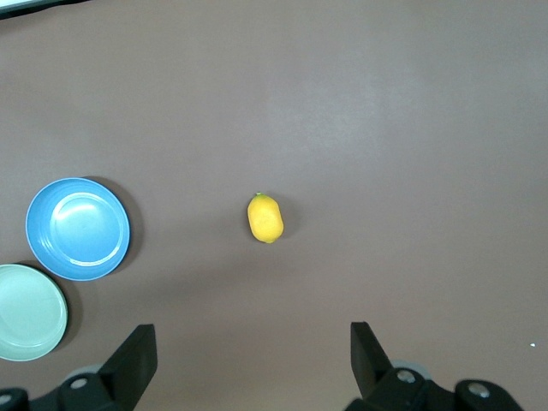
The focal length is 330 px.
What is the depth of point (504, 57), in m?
0.583
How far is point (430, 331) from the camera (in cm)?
64.5
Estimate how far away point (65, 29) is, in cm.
59.8
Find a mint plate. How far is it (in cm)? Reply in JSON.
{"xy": [30, 312], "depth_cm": 64.9}
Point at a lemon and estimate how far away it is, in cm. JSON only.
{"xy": [266, 217], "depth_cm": 55.8}
